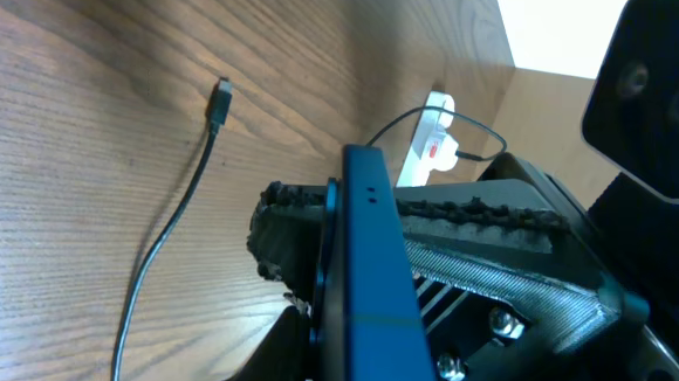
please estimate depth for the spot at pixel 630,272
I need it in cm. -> 10.4cm.
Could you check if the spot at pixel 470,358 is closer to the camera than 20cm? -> Yes.
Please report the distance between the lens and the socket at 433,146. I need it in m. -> 0.522m.
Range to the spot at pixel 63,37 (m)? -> 0.179m.
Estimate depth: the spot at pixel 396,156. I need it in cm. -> 52.9cm.
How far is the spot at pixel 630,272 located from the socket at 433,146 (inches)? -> 16.9in.
